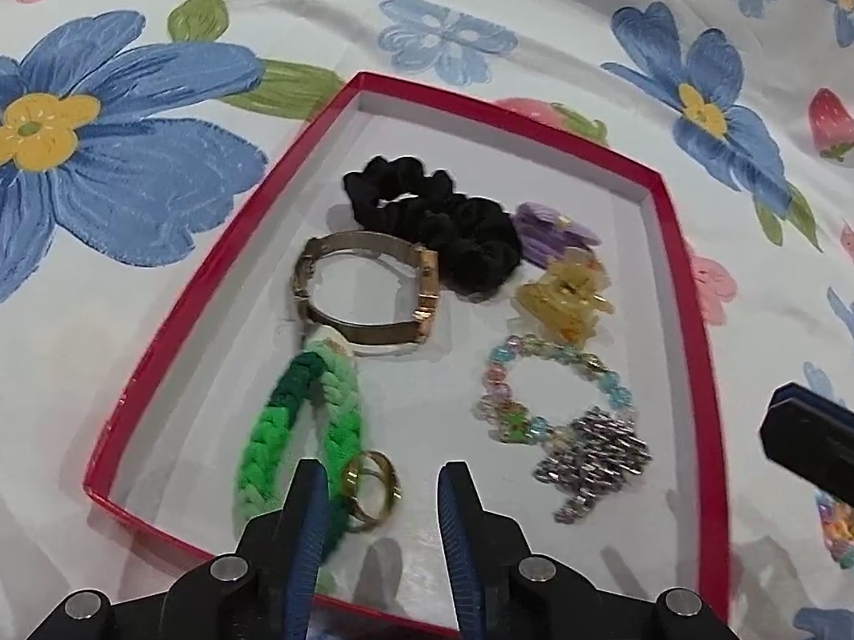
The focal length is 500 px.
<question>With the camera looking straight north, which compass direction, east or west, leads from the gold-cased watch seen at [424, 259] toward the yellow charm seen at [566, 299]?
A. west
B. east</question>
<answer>B. east</answer>
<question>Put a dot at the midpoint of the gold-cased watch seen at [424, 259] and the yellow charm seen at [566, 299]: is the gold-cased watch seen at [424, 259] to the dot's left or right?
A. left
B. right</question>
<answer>A. left</answer>
